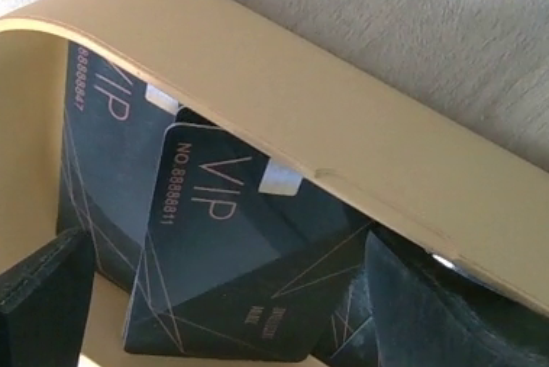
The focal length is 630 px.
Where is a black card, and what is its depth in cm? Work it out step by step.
Location: (252, 253)
Endpoints: (148, 233), (351, 274)
Size in the image = √((351 - 148)² + (274 - 233)²) = 207 px
Physical size ≈ 5.3 cm
Depth = focal length · physical size / size in the image = 630 · 5.3 / 207 = 16.1 cm
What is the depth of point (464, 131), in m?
0.122
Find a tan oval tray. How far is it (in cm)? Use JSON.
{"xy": [435, 182], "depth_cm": 10.7}
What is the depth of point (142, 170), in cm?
15.5
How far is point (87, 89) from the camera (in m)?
0.148
